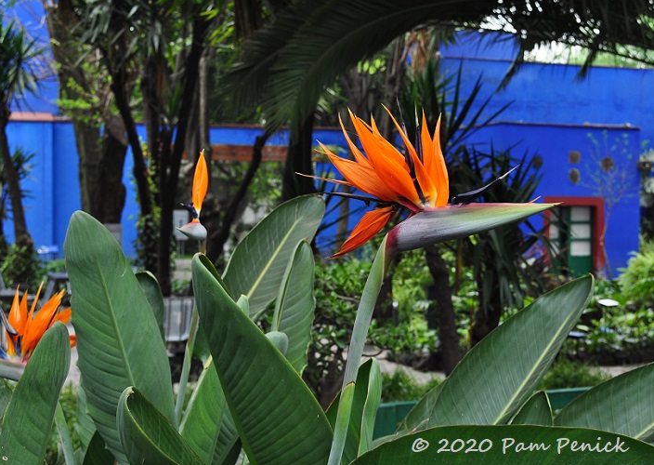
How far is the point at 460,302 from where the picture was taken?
841 cm

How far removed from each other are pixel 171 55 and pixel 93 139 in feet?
16.7

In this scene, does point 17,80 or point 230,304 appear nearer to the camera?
point 230,304

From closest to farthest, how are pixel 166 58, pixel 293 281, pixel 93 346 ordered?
1. pixel 93 346
2. pixel 293 281
3. pixel 166 58

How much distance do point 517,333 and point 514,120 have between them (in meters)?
15.9

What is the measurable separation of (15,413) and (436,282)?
389cm

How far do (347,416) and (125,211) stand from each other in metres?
17.3

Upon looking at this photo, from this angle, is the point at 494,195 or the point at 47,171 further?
the point at 47,171

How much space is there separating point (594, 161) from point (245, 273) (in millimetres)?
15018

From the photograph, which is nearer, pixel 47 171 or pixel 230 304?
pixel 230 304

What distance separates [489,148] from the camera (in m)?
13.7

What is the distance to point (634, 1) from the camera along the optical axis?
14.2ft

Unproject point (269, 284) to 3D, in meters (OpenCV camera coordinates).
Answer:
(-0.12, 0.11, 1.67)

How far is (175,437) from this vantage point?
108 centimetres

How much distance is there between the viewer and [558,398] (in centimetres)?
370

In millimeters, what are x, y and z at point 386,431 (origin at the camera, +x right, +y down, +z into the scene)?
(272, 900, 3543)

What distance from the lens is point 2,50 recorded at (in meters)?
10.8

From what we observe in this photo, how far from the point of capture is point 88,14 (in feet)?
24.6

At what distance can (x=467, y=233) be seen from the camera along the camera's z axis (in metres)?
0.86

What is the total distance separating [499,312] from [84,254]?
3.89 meters

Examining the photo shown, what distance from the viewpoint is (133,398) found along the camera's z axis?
101 cm

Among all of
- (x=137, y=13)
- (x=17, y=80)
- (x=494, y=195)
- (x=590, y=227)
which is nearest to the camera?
(x=494, y=195)

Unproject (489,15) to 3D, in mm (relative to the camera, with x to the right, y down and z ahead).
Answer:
(1081, -1446, 5209)
